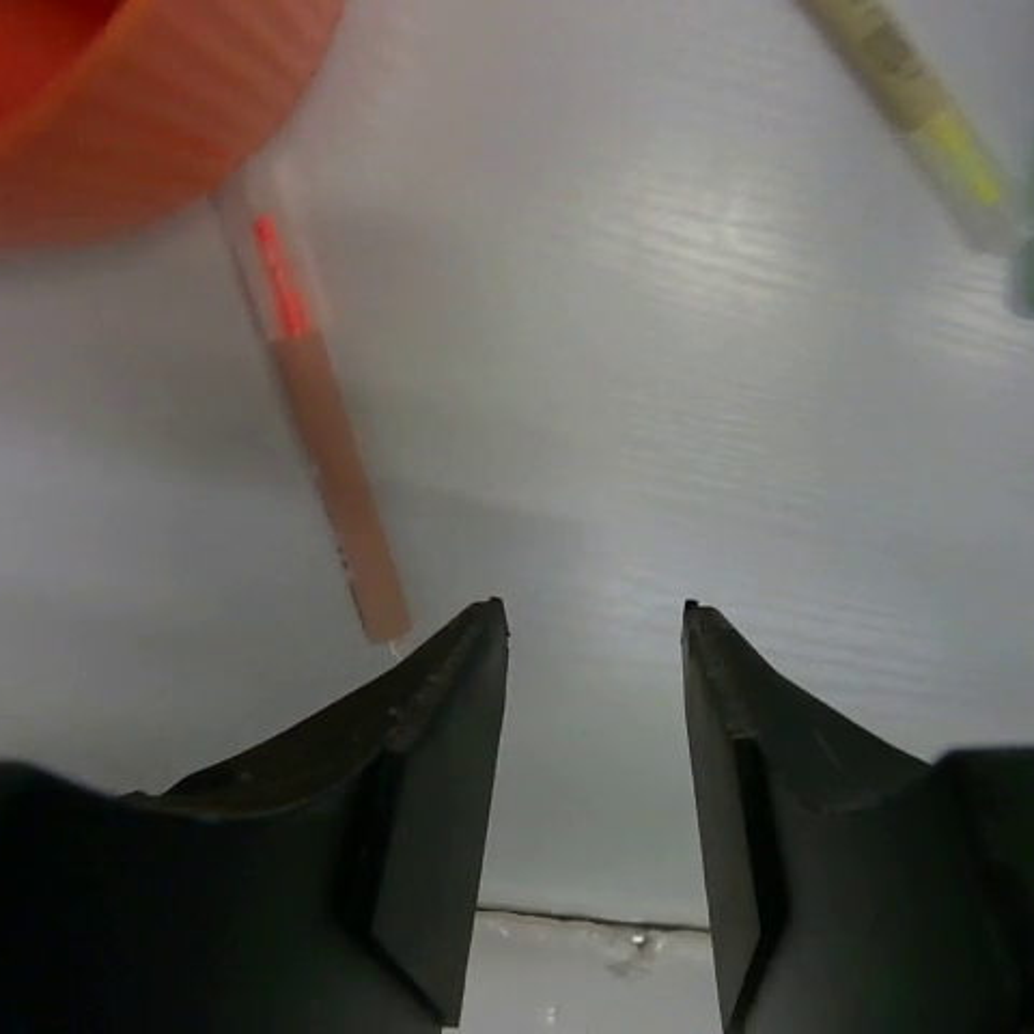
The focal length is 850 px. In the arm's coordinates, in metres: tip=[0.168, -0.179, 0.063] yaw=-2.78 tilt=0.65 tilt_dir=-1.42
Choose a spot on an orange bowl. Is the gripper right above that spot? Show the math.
Orange bowl: at (87, 117)
Where the gripper would land: (560, 532)
Gap right in the picture ≈ -0.074 m
Gap up in the picture ≈ 0.081 m
Picture right, in the arm's axes = (cos(yaw), sin(yaw)) = (cos(-2.78), sin(-2.78)) = (-0.935, -0.354)
Picture up, in the arm's axes = (-sin(yaw), cos(yaw)) = (0.354, -0.935)
Move = gap right * picture right + gap up * picture up = -0.074 * (-0.935, -0.354) + 0.081 * (0.354, -0.935) = (0.098, -0.050) m
Goal = tip + move = (0.168, -0.179) + (0.098, -0.050) = (0.266, -0.229) m
Length of the move = sqrt(0.098^2 + (-0.050)^2) = 0.110 m
Lined up (within 0.02 m)? 0.110 >= 0.02, so no
